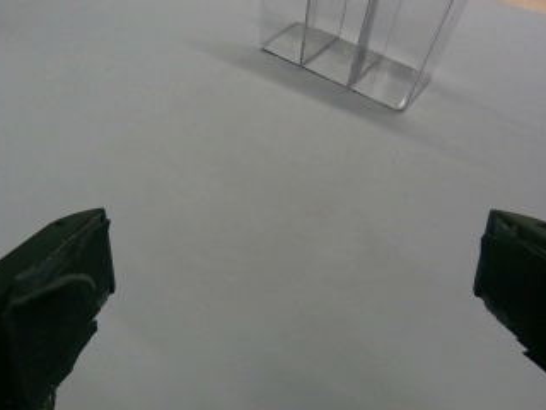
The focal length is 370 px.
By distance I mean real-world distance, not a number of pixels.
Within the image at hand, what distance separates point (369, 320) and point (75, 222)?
0.14m

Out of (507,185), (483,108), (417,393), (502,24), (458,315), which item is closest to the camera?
(417,393)

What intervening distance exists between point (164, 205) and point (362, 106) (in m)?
0.15

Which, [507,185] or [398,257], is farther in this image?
[507,185]

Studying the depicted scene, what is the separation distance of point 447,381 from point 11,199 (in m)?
0.24

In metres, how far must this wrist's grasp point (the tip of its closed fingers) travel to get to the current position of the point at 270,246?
0.08

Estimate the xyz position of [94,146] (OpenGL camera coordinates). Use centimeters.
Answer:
(-11.3, 3.7, -22.9)

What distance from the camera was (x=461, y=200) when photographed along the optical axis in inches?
8.64

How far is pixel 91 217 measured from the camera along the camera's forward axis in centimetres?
8.0

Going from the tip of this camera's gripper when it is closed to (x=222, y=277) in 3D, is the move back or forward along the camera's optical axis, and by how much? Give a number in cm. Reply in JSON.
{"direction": "forward", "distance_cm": 6.9}

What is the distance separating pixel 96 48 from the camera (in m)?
0.29

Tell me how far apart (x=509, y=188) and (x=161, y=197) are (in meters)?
0.21

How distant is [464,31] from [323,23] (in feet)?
0.53

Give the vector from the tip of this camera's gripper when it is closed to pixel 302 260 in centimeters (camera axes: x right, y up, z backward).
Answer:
(1.1, -2.2, -7.8)

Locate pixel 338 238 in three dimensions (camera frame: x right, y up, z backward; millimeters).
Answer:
(35, -18, -200)

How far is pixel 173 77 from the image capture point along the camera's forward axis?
0.896ft

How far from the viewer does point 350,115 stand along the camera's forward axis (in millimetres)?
258

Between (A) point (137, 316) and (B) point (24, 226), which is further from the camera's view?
(B) point (24, 226)

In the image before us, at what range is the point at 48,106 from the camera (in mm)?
248

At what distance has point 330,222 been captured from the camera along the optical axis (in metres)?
0.20

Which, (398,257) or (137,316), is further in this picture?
(398,257)

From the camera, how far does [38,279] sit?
0.202ft

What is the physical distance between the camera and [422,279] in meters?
0.19

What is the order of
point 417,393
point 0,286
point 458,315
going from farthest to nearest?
1. point 458,315
2. point 417,393
3. point 0,286

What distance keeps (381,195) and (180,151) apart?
125 mm

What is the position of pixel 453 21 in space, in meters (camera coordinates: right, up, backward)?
(0.109, 0.111, -0.228)

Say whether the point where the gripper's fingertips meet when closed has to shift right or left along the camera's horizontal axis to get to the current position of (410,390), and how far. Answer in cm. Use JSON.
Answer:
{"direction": "right", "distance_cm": 5.4}
